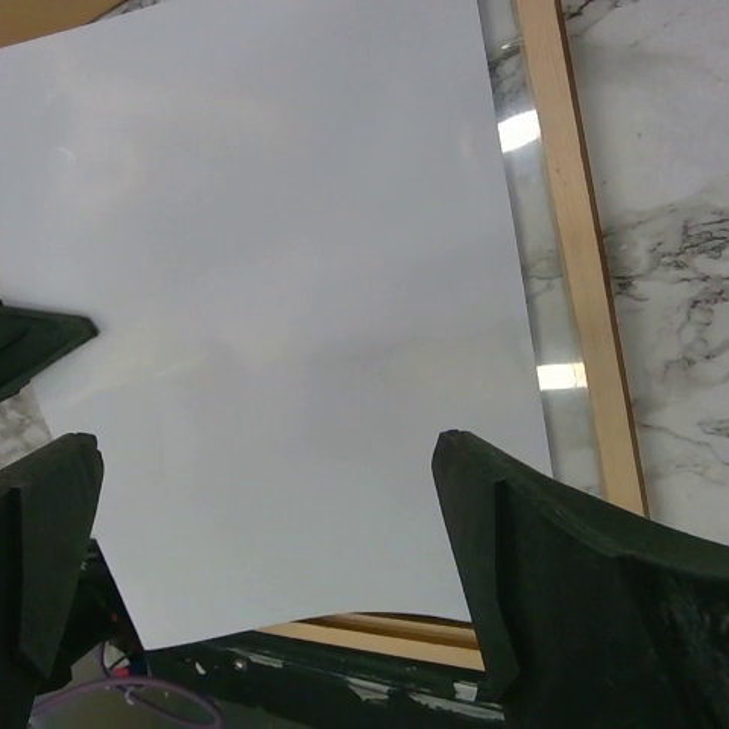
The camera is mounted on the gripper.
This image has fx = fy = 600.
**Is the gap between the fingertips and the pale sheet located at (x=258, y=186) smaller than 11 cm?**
No.

